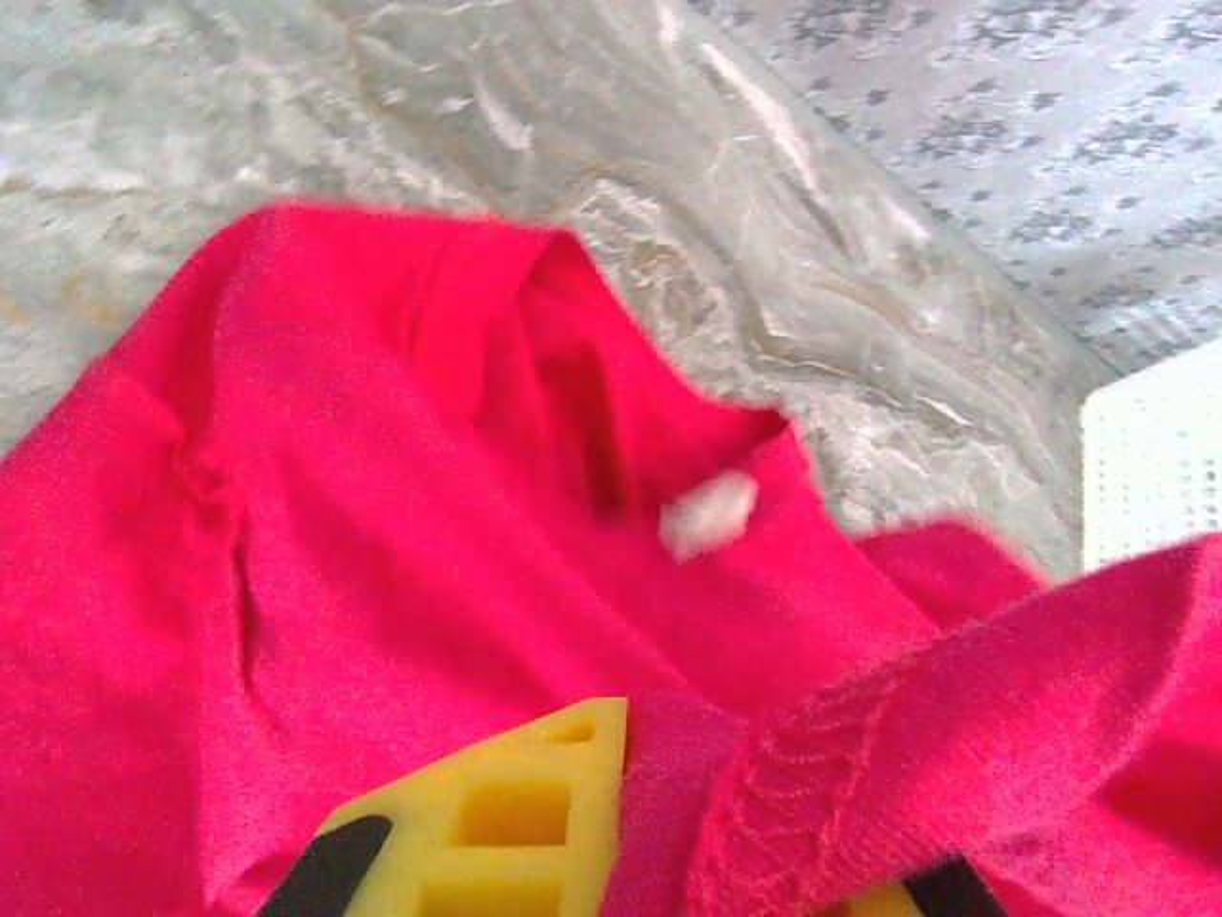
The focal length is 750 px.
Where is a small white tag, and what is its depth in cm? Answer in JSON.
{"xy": [707, 512], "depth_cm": 29.4}
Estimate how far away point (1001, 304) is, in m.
0.52
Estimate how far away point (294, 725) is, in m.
0.20
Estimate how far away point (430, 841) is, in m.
0.06
